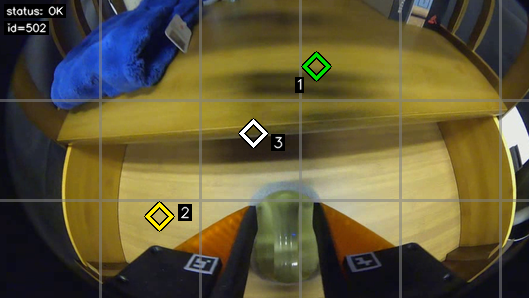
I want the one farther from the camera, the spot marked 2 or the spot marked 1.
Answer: Farther: the spot marked 2
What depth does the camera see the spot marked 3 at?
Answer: About 10.2 centimeters from the camera.
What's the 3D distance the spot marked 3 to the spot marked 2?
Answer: That's roughly 19.2 centimeters.
